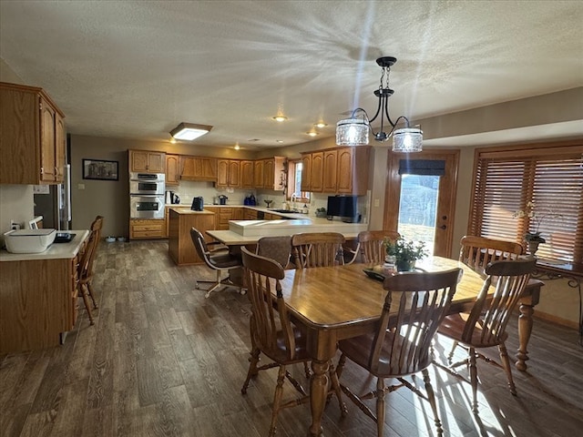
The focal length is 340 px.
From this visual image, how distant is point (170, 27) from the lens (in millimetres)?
2111

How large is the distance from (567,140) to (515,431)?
3.21 metres

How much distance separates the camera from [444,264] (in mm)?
3154

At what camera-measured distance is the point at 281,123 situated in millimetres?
5141

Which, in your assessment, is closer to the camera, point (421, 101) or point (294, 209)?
point (421, 101)

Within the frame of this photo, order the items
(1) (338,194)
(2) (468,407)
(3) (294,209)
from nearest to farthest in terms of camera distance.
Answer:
(2) (468,407) → (1) (338,194) → (3) (294,209)

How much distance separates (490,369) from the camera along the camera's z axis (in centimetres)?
272

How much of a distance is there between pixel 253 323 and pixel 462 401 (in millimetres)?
1518

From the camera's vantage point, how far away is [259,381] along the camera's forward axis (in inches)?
97.2

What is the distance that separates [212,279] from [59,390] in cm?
277

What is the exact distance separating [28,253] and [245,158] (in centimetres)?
656

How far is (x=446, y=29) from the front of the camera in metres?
2.03

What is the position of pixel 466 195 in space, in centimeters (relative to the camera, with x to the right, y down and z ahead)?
(243, -32, 471)

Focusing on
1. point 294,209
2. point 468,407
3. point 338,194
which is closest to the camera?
point 468,407

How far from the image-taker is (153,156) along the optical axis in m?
7.64

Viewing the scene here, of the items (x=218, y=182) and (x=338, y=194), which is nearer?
(x=338, y=194)

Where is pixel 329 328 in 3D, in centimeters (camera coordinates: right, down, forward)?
(19, 54, 168)

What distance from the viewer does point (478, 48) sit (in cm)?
227

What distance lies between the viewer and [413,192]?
17.1 ft

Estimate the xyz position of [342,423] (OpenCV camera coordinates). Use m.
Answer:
(0.30, 1.23, 2.04)

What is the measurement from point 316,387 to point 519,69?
8.85 ft

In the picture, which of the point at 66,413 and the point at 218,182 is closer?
the point at 66,413

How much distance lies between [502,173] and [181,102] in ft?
13.4
